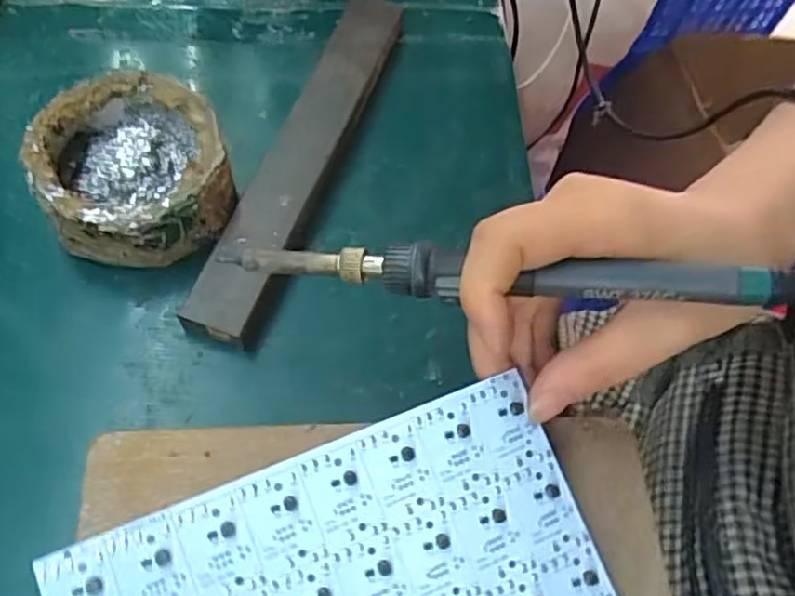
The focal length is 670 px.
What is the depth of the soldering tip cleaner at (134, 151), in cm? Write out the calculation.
Edge pixels: (21, 165), (231, 165)
Physical span ≈ 9.6 cm
Apparent span = 231 - 21 = 210 px
Distance from the camera = focal length · physical span / apparent span = 670 · 9.6 / 210 = 30.6 cm
